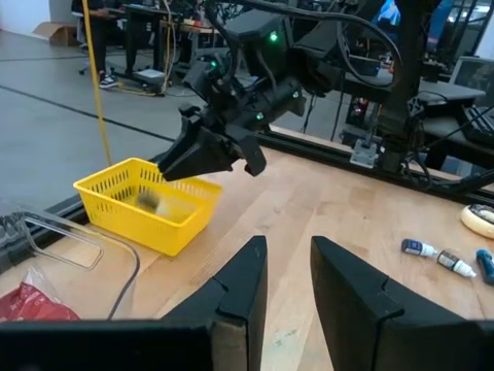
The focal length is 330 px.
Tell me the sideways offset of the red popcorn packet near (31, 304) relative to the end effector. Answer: left by 191 mm
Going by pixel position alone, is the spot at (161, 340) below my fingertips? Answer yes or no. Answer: yes
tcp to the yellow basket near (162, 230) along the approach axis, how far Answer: approximately 235 mm
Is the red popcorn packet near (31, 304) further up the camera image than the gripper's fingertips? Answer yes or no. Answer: no
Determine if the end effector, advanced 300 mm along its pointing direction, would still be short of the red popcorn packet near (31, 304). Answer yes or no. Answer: no
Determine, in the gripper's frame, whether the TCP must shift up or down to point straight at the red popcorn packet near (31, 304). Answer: down
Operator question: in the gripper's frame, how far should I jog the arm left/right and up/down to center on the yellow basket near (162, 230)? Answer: left by 116 mm, down by 114 mm
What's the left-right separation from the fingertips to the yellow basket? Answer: left by 116 mm
